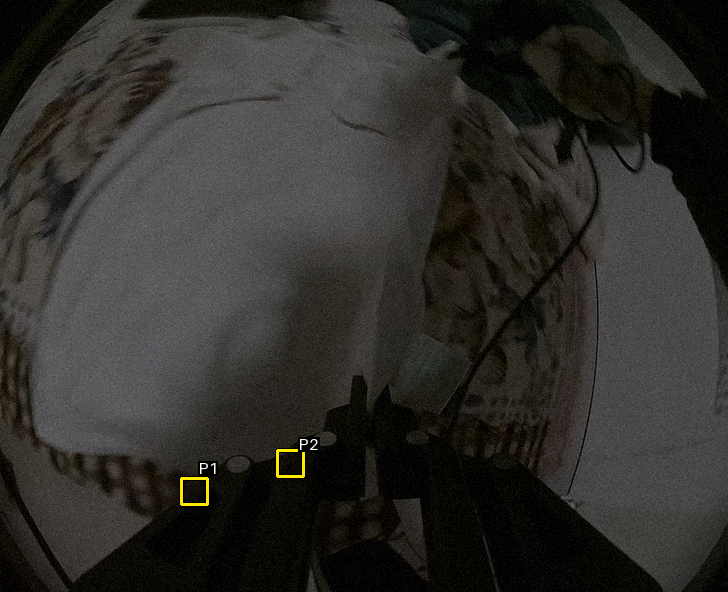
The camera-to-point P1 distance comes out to 2 inches.
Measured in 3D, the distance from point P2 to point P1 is 1 inch.
